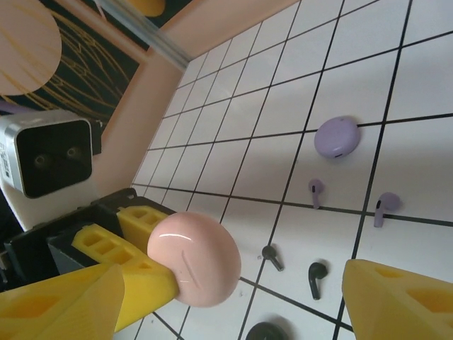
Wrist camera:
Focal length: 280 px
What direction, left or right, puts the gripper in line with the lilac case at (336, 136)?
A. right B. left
A
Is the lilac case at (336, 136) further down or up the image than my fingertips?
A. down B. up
B
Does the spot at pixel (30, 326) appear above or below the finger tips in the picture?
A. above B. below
B
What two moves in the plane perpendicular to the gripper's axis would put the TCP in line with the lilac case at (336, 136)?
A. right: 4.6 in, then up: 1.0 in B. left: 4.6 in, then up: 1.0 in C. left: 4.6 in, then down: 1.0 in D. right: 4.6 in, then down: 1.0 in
D
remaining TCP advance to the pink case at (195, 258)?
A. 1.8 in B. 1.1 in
B
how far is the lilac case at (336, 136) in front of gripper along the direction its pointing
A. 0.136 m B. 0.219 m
B
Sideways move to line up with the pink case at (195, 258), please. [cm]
Left: 1.6 cm.
